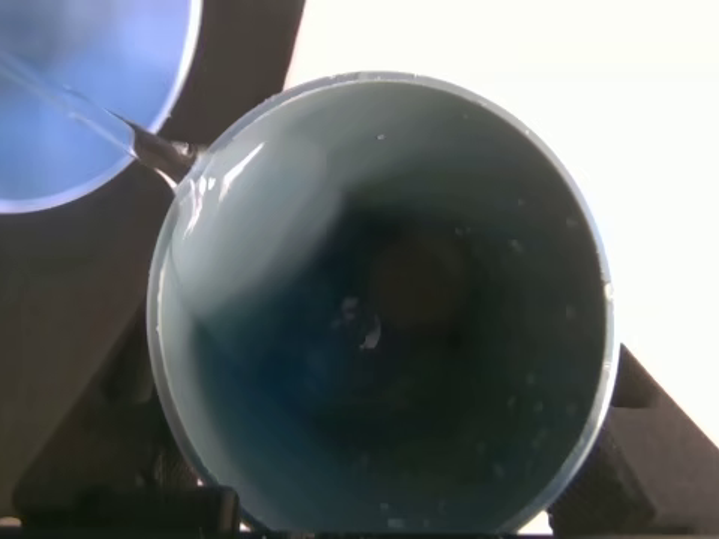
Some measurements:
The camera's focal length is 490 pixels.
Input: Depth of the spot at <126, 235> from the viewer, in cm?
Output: about 29.1 centimeters
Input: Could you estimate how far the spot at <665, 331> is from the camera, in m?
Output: about 0.380 meters
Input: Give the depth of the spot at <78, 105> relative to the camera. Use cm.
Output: about 12.2 centimeters
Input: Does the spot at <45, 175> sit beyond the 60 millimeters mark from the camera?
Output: yes
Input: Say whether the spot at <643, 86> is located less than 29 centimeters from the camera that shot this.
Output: no
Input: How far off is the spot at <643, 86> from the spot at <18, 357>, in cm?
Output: about 45.0 centimeters
